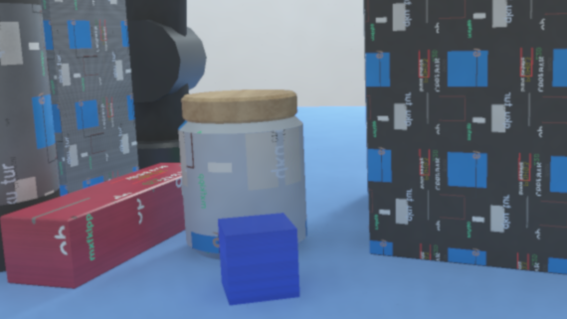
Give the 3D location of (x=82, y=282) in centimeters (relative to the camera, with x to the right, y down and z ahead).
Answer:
(-11.0, 6.8, 40.1)

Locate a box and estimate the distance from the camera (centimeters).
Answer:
(93, 228), 40.9 centimeters

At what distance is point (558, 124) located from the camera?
366 mm

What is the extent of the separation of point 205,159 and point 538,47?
19.5cm

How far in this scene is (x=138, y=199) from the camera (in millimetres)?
452

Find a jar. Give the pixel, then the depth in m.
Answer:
(241,161), 0.416 m

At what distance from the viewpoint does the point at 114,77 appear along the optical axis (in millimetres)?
626

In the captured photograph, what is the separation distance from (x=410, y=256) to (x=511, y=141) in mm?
91

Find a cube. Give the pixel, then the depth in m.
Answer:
(259,258), 0.358 m

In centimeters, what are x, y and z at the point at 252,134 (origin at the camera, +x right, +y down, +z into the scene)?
(-1.8, -1.4, 41.4)

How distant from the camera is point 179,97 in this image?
71.9 cm

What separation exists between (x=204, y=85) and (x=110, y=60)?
7.724 ft

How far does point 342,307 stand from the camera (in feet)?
1.143

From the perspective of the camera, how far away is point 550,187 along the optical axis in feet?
1.223

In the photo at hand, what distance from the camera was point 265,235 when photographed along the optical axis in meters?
0.357

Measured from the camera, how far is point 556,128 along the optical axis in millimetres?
366

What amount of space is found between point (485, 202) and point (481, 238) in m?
0.021
